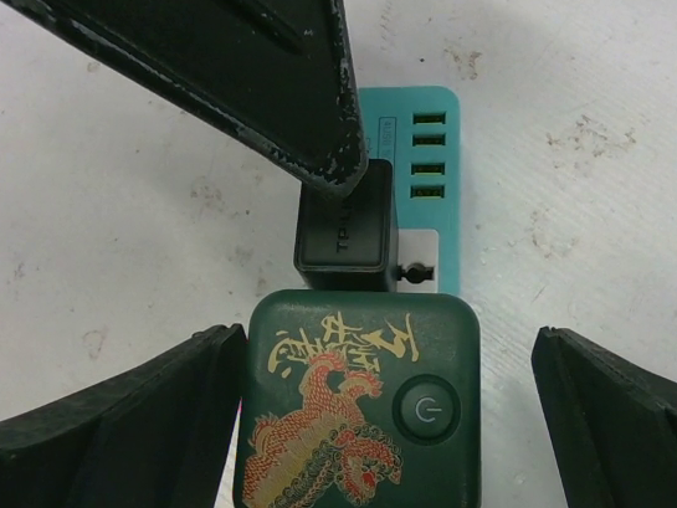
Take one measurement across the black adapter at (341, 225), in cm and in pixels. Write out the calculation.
True size ≈ 2.9 cm
Endpoints: (297, 225), (396, 225)
Apparent size = 396 - 297 = 99 px
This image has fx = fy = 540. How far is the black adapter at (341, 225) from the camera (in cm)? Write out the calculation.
Distance = focal length × true size / apparent size = 540 × 2.9 / 99 = 15.8 cm
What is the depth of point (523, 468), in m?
0.200
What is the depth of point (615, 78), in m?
0.243
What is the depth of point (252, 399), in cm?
12.8
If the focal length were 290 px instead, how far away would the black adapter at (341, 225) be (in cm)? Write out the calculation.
Distance = focal length × true size / apparent size = 290 × 2.9 / 99 = 8.5 cm
